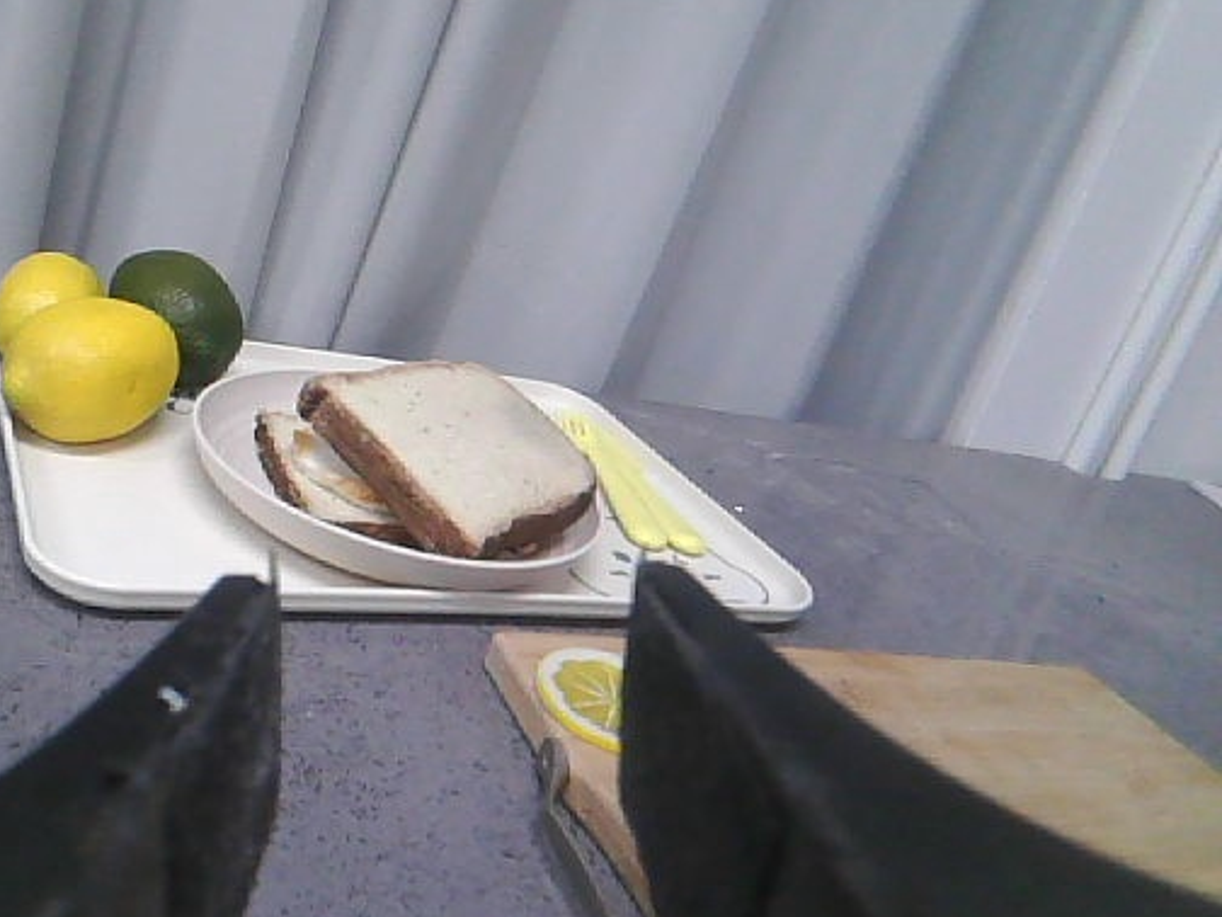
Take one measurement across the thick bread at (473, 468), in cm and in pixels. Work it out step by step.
True size ≈ 10.8 cm
Edges: (382, 370), (541, 542)
Apparent size = √((541 − 382)² + (542 − 370)²) = 234 px
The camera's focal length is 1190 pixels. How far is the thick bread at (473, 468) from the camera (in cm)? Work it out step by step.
Depth = focal length × true size / apparent size = 1190 × 10.8 / 234 = 54.9 cm
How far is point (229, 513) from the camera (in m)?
0.52
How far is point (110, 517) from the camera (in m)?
0.48
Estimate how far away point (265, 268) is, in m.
0.74
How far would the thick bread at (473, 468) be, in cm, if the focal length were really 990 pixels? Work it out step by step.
Depth = focal length × true size / apparent size = 990 × 10.8 / 234 = 45.7 cm
